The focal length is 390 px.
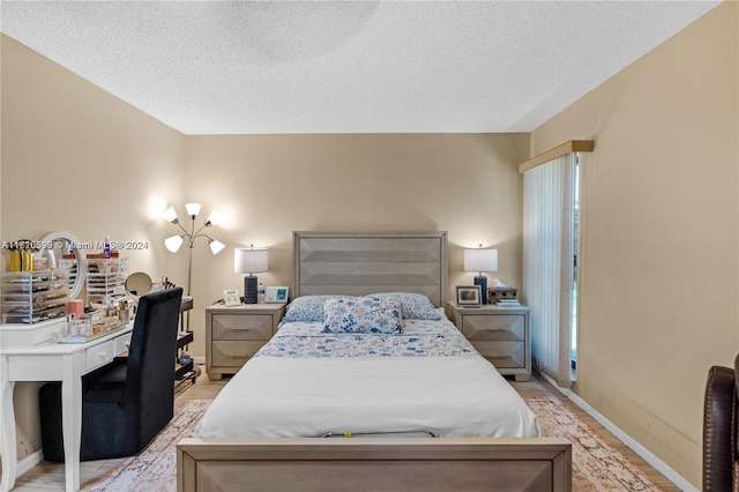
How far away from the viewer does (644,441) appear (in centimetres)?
244

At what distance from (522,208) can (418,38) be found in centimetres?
253

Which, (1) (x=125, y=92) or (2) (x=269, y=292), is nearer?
(1) (x=125, y=92)

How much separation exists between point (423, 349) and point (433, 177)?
2.12 meters

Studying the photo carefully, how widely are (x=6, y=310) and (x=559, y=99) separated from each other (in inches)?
161

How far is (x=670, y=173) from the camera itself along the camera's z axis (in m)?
2.24

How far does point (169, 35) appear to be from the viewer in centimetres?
216

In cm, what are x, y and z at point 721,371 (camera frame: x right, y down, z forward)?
(136, 48, 150)

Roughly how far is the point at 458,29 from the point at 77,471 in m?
3.24

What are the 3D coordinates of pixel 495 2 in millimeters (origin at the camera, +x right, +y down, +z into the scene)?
(611, -1175, 1872)

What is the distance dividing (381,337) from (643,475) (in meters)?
1.79

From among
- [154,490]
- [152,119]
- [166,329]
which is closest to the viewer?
[154,490]

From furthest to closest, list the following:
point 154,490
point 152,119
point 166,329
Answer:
point 152,119 → point 166,329 → point 154,490

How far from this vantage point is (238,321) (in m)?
3.74

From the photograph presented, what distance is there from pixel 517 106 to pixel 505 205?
3.74 feet

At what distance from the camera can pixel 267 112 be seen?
3500mm

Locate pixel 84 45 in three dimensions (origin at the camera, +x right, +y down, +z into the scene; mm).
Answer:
(-1702, -1198, 2316)

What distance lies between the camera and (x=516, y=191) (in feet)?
13.7

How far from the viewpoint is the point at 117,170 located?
10.5ft

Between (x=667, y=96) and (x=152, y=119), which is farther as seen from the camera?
(x=152, y=119)

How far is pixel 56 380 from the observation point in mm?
2078

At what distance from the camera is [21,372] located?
209 centimetres
